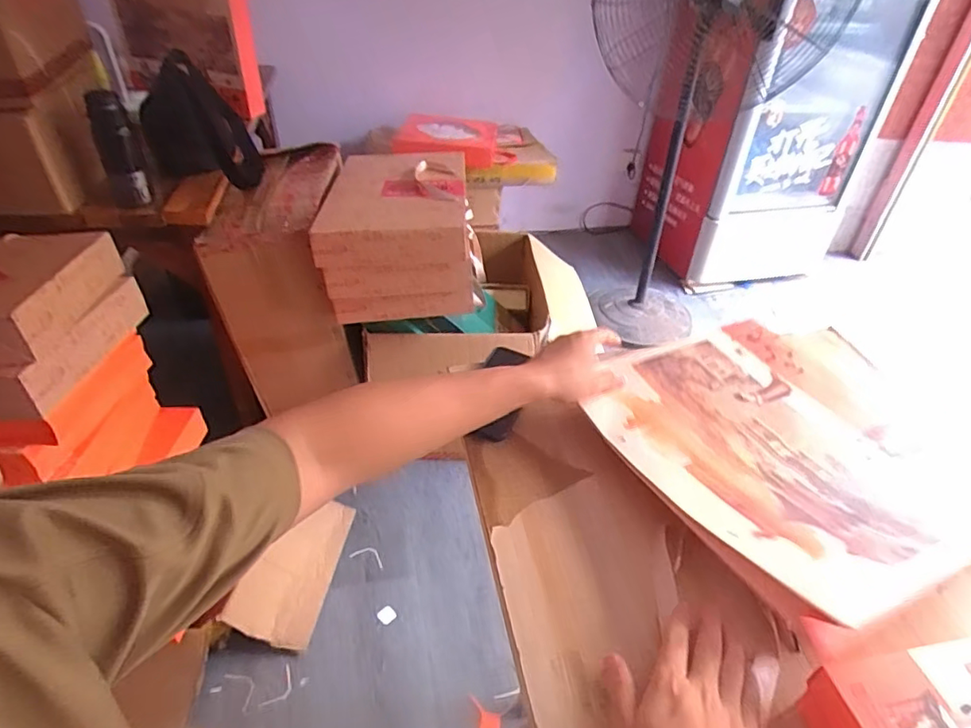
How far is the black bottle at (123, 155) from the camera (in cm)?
106.5
